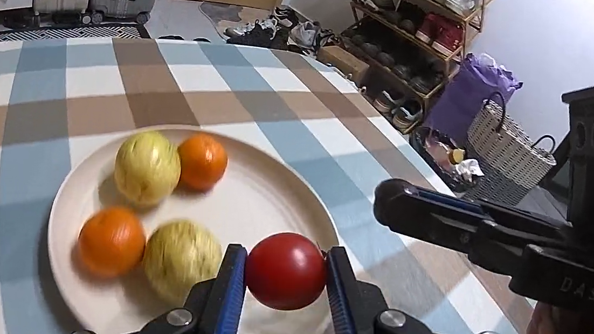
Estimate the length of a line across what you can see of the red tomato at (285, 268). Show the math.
True span ~ 3.0 cm
Endpoints: (285, 232), (285, 310)
Apparent span = 310 - 232 = 78 px
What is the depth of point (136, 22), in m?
1.837
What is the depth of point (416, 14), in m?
1.777
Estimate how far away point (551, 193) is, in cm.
220.7
